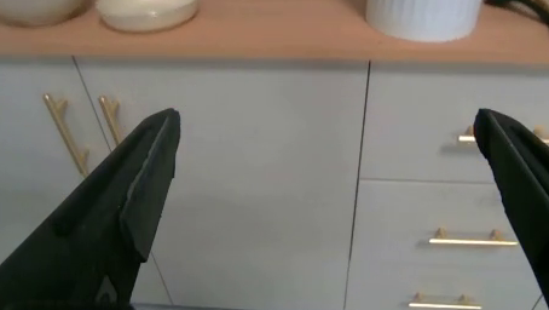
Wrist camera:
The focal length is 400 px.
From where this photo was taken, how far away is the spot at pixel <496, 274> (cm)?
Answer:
73.2 centimeters
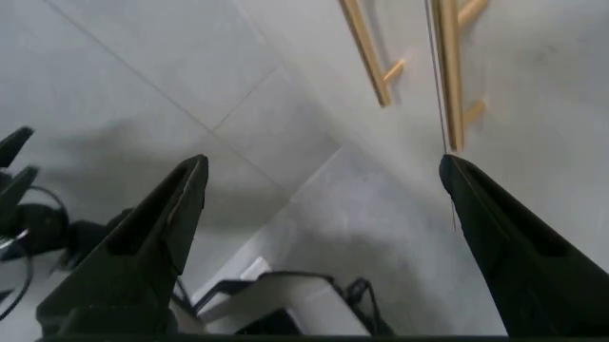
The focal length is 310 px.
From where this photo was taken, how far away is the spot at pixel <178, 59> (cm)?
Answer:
53.8 centimeters
